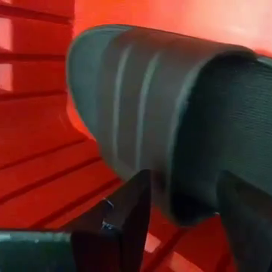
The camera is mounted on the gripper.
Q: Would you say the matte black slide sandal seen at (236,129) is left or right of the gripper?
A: Looks like right.
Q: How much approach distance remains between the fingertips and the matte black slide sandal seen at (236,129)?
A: 24mm or so.
